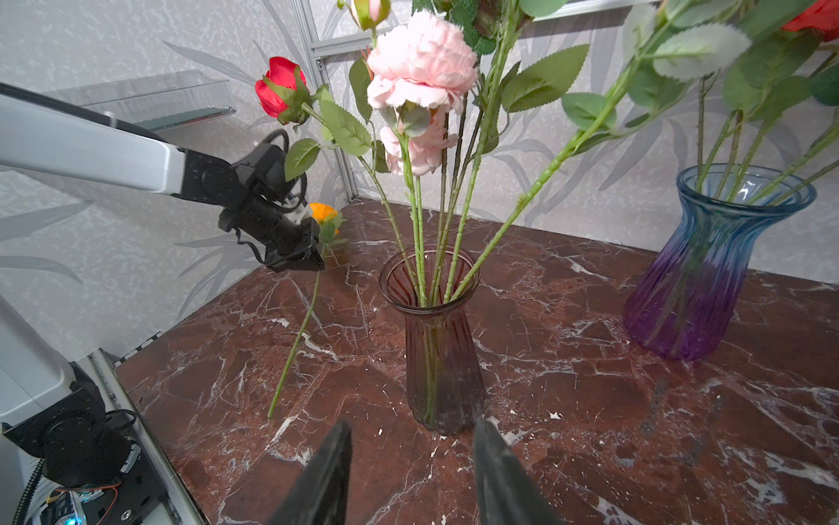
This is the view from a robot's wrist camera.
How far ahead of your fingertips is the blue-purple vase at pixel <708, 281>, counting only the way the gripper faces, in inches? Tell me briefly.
That'd be 9.1 inches.

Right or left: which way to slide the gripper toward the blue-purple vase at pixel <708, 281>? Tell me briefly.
The blue-purple vase at pixel <708, 281>? right.

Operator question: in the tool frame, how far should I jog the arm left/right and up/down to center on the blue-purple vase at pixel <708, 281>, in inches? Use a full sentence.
It's 13.8 inches to the right and 3.2 inches down in the gripper's frame.

